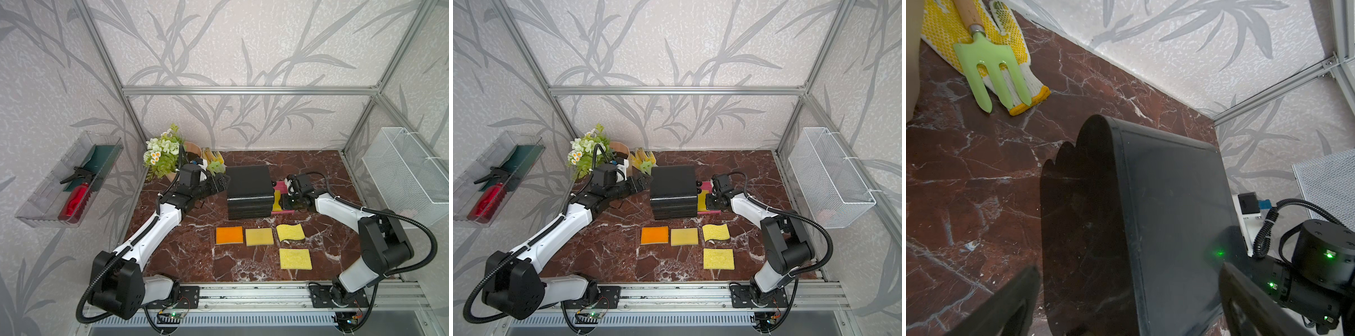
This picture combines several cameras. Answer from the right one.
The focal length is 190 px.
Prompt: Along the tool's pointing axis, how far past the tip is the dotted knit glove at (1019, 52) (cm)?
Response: 29 cm

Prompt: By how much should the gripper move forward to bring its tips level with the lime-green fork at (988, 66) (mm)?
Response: 232 mm

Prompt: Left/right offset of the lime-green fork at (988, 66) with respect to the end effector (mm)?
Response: Left by 195 mm

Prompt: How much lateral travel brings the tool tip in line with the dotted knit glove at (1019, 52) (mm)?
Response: Left by 176 mm

